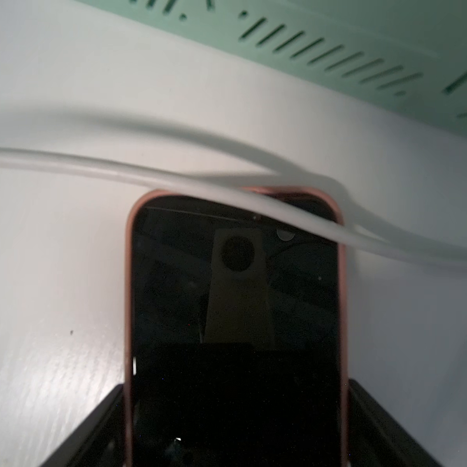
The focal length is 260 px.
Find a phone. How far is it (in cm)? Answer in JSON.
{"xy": [234, 282], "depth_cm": 8.4}
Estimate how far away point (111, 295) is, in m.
0.100
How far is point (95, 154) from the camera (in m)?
0.102
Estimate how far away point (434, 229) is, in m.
0.101
